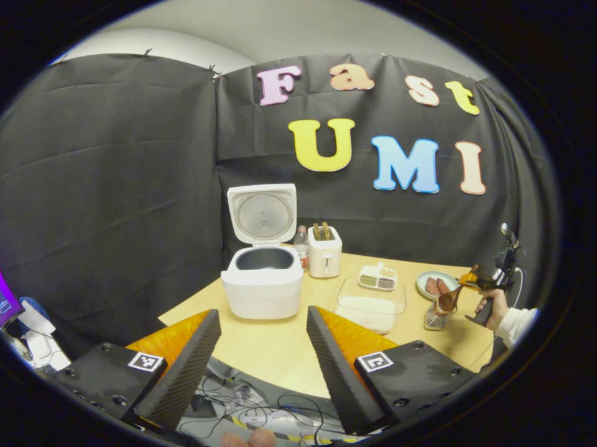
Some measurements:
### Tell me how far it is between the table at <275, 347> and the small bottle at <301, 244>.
Approx. 50.2 centimeters

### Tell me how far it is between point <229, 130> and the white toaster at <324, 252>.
Approx. 109.9 centimeters

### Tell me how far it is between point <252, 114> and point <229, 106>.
Approx. 23.0 centimeters

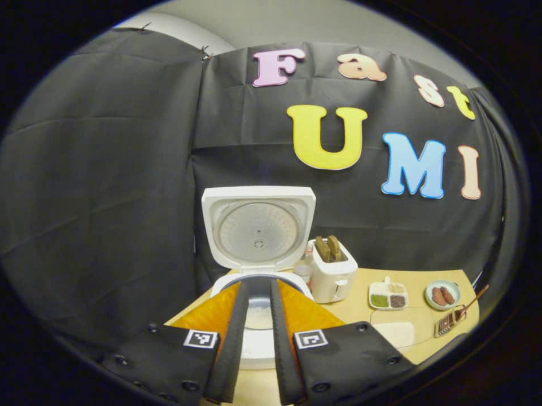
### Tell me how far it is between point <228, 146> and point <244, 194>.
Approx. 62.0 centimeters

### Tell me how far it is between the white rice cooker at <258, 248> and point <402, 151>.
Approx. 76.6 centimeters

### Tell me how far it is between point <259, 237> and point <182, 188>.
Approx. 64.4 centimeters

